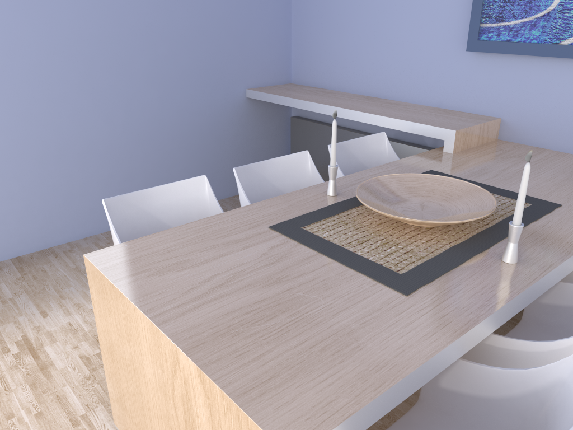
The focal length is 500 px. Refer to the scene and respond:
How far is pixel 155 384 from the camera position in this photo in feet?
4.37

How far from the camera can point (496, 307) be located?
4.20 feet

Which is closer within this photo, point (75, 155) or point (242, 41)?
point (75, 155)

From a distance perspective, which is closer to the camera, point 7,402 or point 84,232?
point 7,402

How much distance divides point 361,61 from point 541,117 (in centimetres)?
130

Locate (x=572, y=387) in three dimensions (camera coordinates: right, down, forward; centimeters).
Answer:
(59, 35, 102)

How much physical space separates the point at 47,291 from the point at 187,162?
138 centimetres

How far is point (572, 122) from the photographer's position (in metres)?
2.54

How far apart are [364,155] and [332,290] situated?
149 centimetres

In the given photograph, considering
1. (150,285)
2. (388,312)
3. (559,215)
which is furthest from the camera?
(559,215)

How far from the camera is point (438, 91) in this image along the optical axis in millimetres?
3079

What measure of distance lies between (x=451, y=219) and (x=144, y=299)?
3.47 feet

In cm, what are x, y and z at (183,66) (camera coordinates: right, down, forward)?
(-71, -103, 343)

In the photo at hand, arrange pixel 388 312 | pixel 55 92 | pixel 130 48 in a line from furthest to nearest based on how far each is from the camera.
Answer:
1. pixel 130 48
2. pixel 55 92
3. pixel 388 312

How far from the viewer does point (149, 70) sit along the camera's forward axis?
328 cm

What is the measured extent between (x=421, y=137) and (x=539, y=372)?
7.68 feet

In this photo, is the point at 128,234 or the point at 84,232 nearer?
the point at 128,234

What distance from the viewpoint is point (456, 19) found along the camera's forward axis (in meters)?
2.87

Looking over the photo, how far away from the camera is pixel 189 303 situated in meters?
1.30

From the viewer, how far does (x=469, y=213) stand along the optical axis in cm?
174

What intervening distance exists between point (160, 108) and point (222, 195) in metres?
0.88

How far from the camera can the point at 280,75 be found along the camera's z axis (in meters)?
4.00

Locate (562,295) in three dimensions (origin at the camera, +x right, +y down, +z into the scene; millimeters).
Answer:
(913, 265, 1640)
